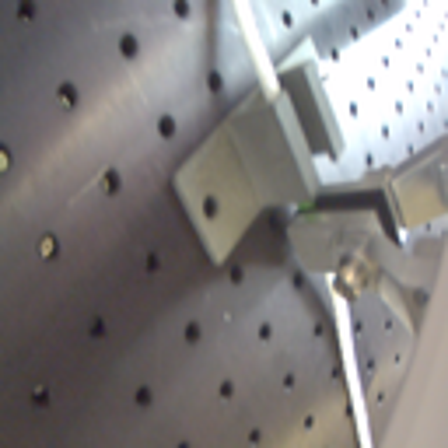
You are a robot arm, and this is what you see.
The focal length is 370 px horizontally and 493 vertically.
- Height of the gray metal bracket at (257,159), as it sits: 30 millimetres.
